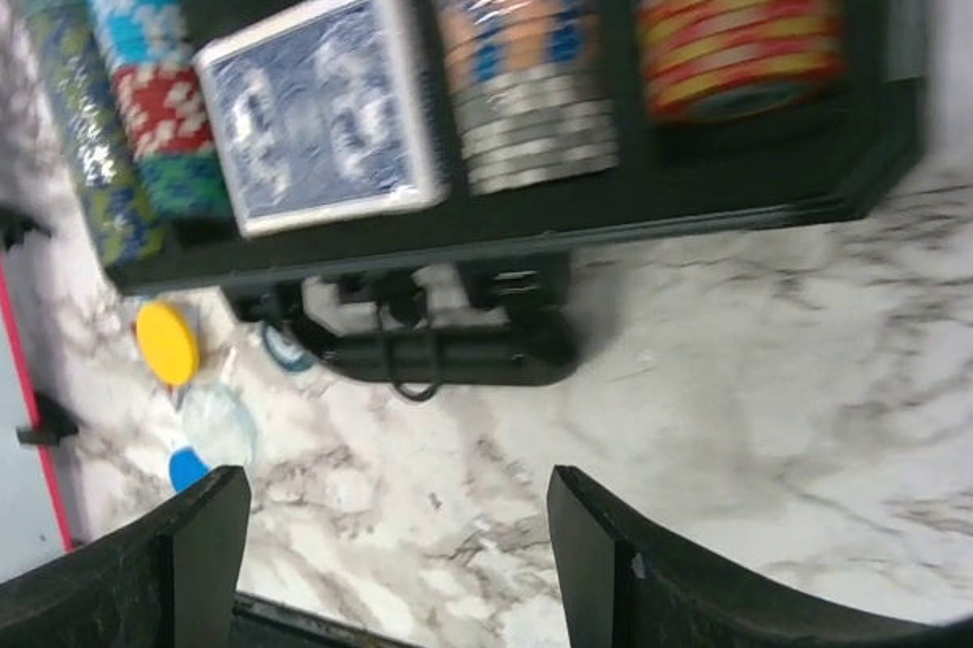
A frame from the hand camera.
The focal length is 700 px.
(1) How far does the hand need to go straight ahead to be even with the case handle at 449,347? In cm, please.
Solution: 10.5
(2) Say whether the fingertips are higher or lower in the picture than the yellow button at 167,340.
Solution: lower
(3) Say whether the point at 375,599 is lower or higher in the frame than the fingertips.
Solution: lower
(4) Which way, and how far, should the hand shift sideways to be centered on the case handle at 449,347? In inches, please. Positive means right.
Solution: +0.6
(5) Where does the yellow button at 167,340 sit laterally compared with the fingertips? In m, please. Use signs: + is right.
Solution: -0.141
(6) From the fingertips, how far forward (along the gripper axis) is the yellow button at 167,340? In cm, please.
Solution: 19.5
